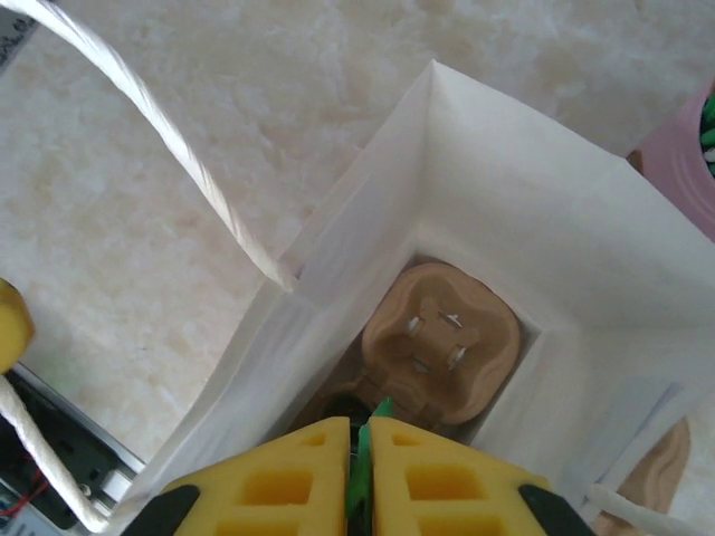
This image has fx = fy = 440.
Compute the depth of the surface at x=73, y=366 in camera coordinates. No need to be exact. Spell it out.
sixteen inches
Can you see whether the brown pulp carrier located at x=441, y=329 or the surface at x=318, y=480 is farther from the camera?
the brown pulp carrier located at x=441, y=329
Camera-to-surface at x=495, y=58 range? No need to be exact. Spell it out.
sixteen inches
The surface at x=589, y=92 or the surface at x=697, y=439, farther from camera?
the surface at x=589, y=92
